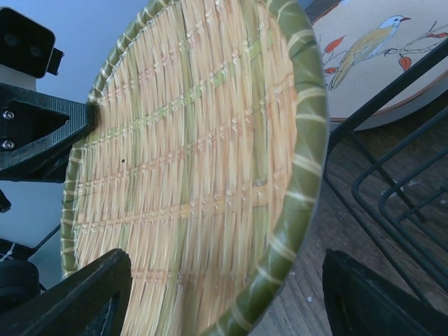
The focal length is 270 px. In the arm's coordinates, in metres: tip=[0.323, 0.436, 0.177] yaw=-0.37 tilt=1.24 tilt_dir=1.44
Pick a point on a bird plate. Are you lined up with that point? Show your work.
Bird plate: pixel (371, 40)
Spot straight below the gripper: (227, 266)
Error right in the picture ≈ 0.109 m
Error up in the picture ≈ 0.263 m
Picture right, in the arm's axes = (cos(yaw), sin(yaw)) = (cos(-0.37), sin(-0.37)) = (0.932, -0.362)
Picture up, in the arm's axes = (-sin(yaw), cos(yaw)) = (0.362, 0.932)
Move = error right × picture right + error up × picture up = 0.109 × (0.932, -0.362) + 0.263 × (0.362, 0.932) = (0.197, 0.206) m
Target = tip + move = (0.323, 0.436) + (0.197, 0.206) = (0.520, 0.642) m
Distance to move = √(0.197² + 0.206²) = 0.285 m
Lined up (within 0.02 m)? 0.285 ≥ 0.02, so no
